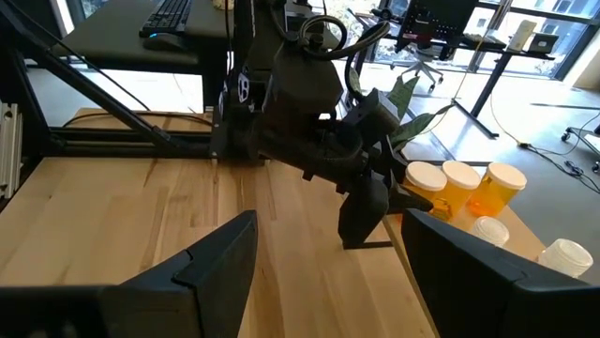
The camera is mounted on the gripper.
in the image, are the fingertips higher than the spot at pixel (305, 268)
Yes.

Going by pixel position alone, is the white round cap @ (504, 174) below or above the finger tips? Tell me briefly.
In the 2D image, the white round cap @ (504, 174) is above the finger tips.

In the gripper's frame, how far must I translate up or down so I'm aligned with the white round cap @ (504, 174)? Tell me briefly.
The gripper should go 7.9 cm down.

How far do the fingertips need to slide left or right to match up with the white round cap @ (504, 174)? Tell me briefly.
23.1 cm right.

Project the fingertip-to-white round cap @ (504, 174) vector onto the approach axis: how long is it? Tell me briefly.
I'd say 24.5 cm.

